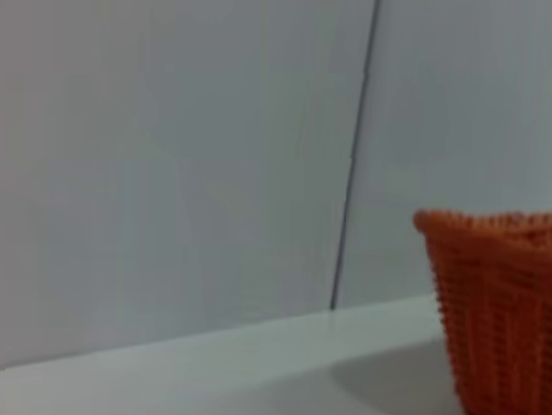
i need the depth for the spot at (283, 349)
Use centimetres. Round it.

57 centimetres

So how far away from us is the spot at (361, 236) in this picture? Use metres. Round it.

0.62 metres

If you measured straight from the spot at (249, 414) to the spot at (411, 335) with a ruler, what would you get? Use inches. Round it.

8 inches

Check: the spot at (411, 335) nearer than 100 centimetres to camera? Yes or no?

yes

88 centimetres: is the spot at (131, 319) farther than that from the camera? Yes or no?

no

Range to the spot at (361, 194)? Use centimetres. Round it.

61 centimetres

